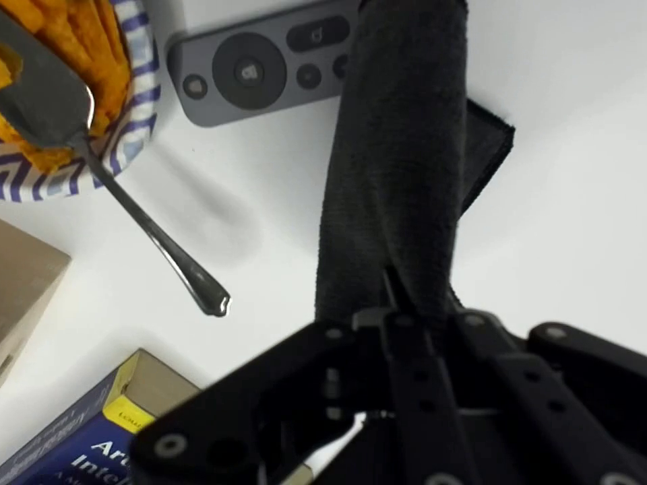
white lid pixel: Not in view
utensil (x, y): (145, 223)
nearer item, the point at (48, 430) vs the point at (199, 187): The point at (199, 187)
distance the point at (268, 136) to the point at (135, 27): 3 inches
